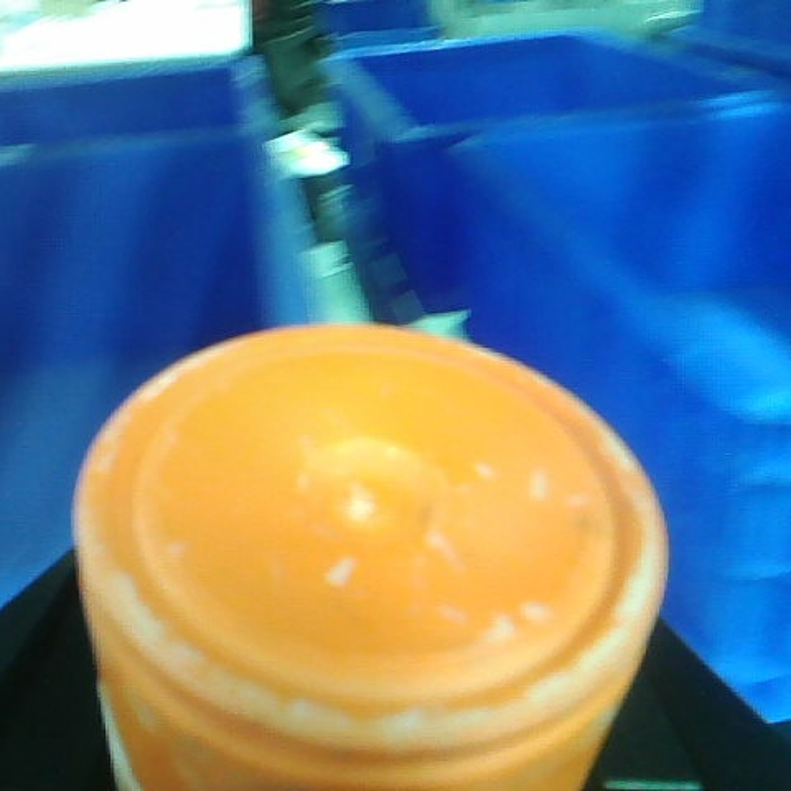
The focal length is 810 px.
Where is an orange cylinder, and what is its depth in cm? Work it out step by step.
Location: (369, 552)
Endpoints: (78, 557), (664, 557)
Apparent size = 664 - 78 = 586 px
Physical size: about 5.7 cm
Depth = focal length * physical size / apparent size = 810 * 5.7 / 586 = 7.9 cm
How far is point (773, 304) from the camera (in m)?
0.669
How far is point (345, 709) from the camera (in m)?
0.066
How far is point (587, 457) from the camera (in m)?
0.087
